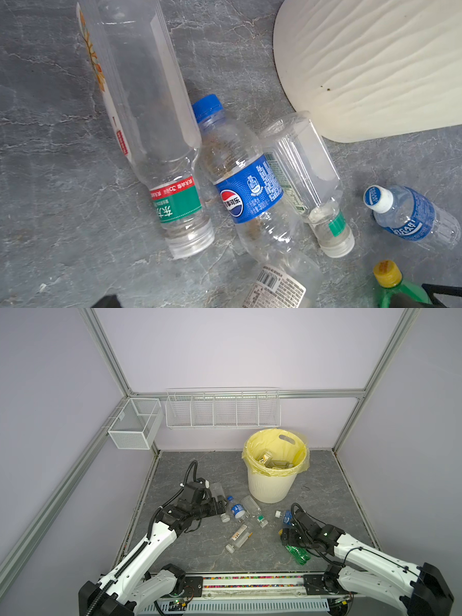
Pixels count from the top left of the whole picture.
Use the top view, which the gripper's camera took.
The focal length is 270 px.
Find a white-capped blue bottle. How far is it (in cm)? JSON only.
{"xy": [409, 217], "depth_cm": 34.6}
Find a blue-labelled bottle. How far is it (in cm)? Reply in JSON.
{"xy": [247, 189], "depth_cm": 24.1}
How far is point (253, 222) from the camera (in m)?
0.25
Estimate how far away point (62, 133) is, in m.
0.23
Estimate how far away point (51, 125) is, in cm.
22.3
